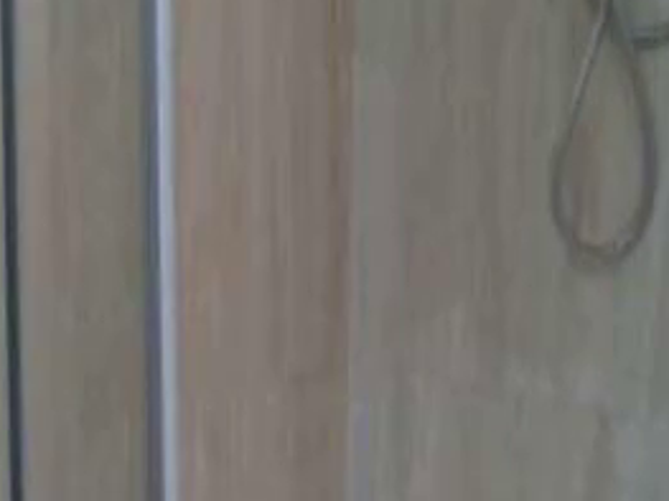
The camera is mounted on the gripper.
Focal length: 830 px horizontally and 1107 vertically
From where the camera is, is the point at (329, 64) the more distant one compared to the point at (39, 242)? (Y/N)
Y
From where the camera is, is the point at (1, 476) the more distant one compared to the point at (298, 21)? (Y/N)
N
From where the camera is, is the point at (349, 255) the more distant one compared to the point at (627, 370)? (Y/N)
Y
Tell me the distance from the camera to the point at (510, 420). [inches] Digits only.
46.2
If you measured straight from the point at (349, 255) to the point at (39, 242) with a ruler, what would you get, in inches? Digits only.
22.1
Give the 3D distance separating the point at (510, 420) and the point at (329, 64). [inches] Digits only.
18.9
